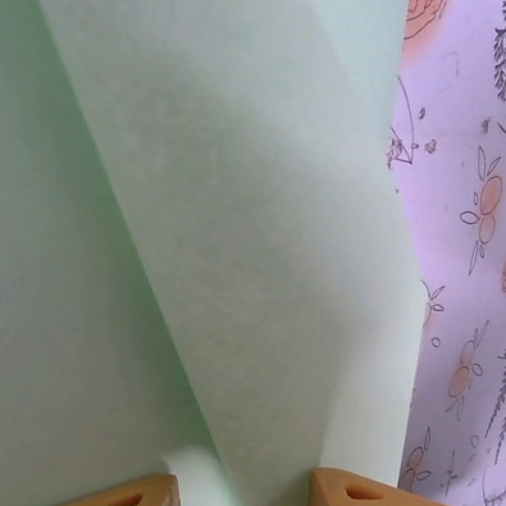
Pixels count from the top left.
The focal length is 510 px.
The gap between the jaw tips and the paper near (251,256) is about 0.05 m.
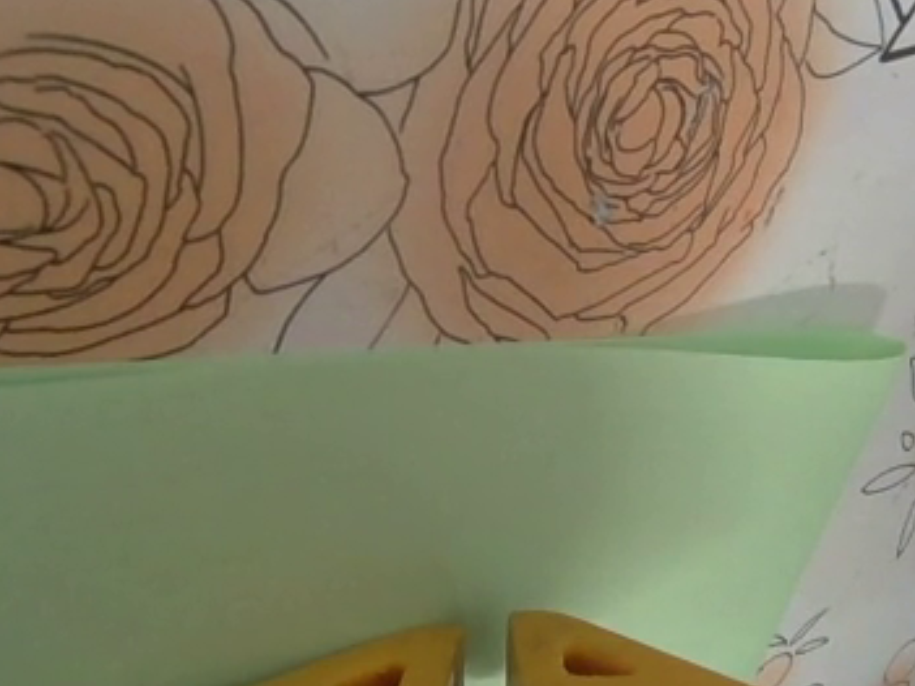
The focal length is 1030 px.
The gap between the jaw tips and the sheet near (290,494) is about 0.03 m.
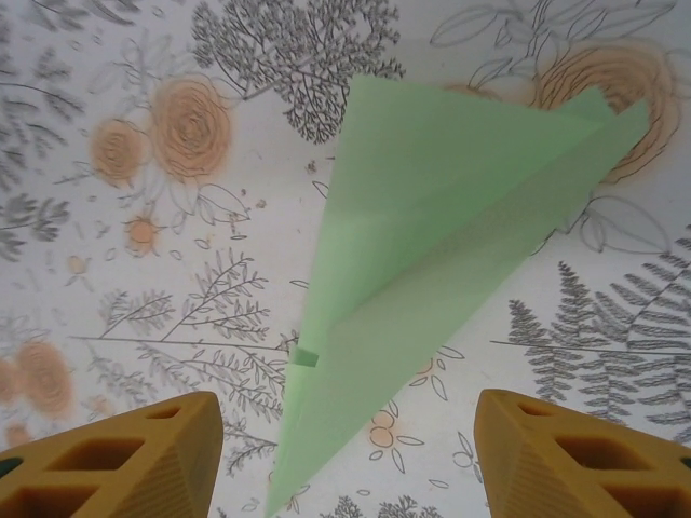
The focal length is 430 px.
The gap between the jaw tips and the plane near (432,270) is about 0.07 m.
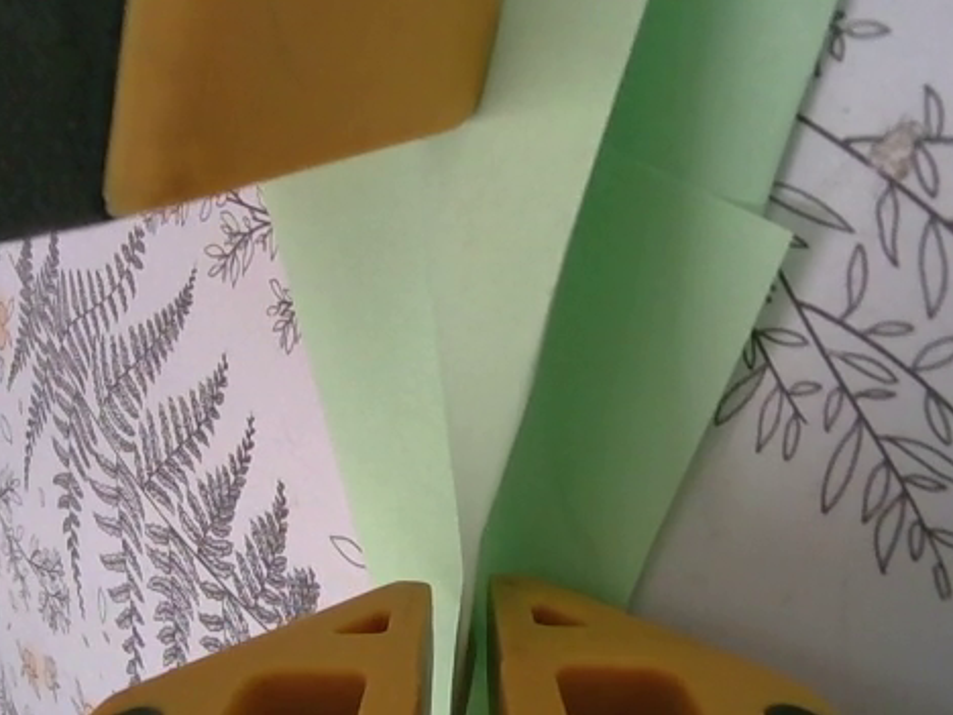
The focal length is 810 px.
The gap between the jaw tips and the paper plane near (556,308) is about 0.04 m.
